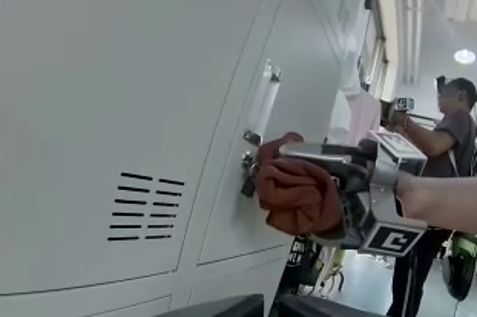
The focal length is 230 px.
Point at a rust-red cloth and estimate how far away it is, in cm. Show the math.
Location: (296, 192)
Endpoints: (258, 196), (338, 196)
Apparent size = 338 - 258 = 80 px
Physical size ~ 8.9 cm
Distance from the camera = focal length * physical size / apparent size = 230 * 8.9 / 80 = 25.6 cm
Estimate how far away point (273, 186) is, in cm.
25.9
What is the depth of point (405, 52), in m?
3.73
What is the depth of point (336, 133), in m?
0.94
